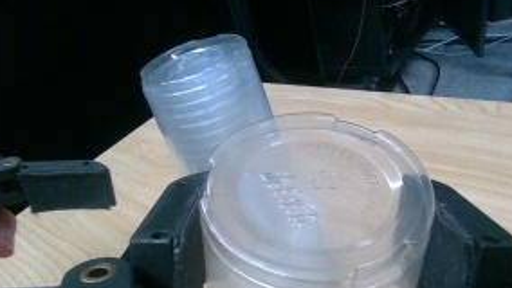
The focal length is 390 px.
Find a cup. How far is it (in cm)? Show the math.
Location: (201, 83)
Edges: (160, 123), (256, 75)
Apparent size = √((256 - 160)² + (123 - 75)²) = 107 px
Actual size ≈ 4.7 cm
Distance from the camera = focal length · actual size / apparent size = 390 · 4.7 / 107 = 17.1 cm
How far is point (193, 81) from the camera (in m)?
0.16
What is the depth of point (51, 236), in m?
0.42
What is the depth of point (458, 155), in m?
0.35
